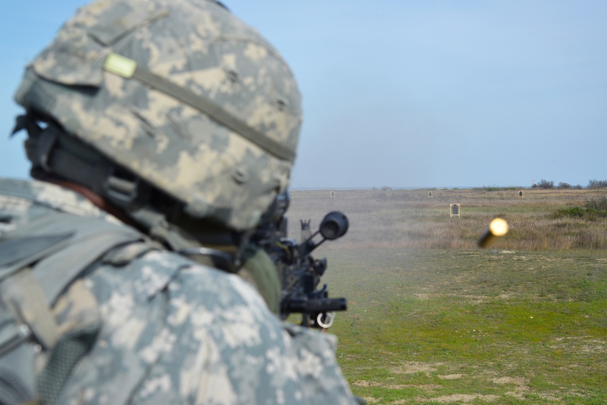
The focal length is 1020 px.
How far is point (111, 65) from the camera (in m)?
0.891
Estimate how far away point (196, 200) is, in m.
0.910
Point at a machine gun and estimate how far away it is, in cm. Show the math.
Location: (301, 265)
Edges: (283, 193), (318, 327)
Size in pixels = √((318 - 283)² + (327 - 193)²) = 138 px
Actual size ≈ 20.0 cm
Distance from the camera = focal length × actual size / size in pixels = 1020 × 20.0 / 138 = 147.8 cm
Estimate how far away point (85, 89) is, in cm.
89.5
